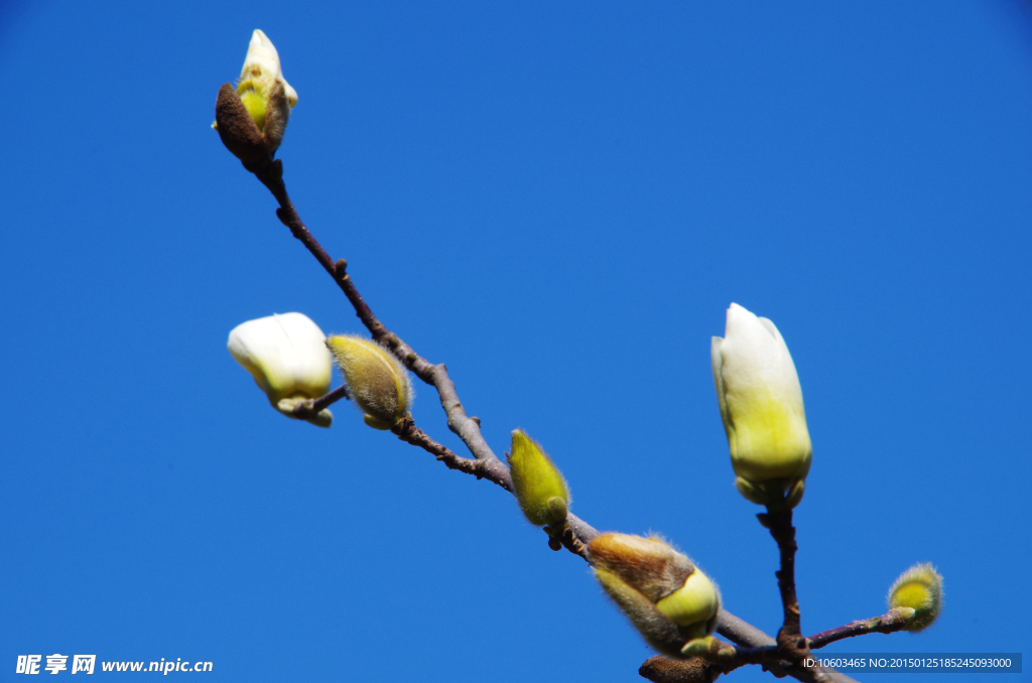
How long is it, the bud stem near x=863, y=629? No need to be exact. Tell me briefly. 33 millimetres.
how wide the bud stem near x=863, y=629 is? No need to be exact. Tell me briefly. Looks like 5 millimetres.
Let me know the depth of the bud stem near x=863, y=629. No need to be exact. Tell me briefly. Close to 328 millimetres.
